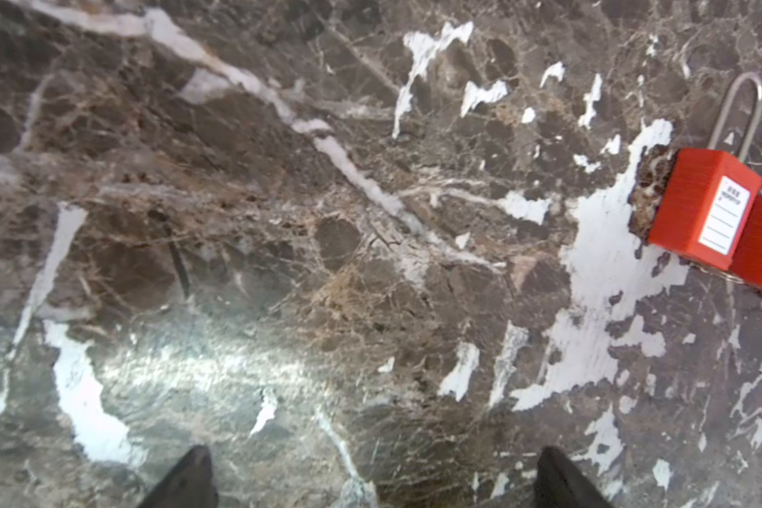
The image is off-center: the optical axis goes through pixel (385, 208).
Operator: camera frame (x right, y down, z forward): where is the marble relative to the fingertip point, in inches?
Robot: (-1.6, -3.1, 1.3)
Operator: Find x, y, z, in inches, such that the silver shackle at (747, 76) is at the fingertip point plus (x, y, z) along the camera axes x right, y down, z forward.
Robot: (7.3, -4.5, 5.0)
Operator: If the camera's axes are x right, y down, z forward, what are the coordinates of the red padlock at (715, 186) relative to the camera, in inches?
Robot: (6.1, -0.4, 8.0)
